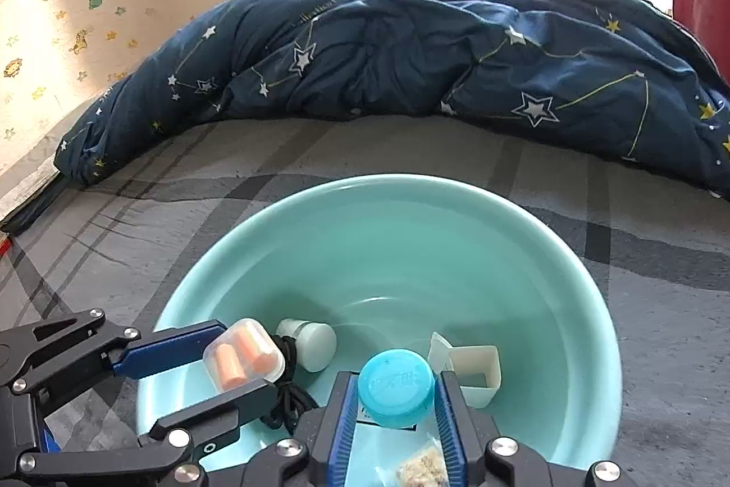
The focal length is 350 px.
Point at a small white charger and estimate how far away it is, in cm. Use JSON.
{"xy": [309, 343], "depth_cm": 24.1}
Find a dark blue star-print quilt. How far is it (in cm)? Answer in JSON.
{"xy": [431, 44], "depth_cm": 36.4}
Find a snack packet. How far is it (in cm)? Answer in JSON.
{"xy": [421, 474], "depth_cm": 18.9}
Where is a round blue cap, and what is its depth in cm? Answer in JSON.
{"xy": [397, 388], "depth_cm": 12.2}
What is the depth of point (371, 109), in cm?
47.3
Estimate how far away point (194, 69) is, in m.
0.47
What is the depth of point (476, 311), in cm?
24.5
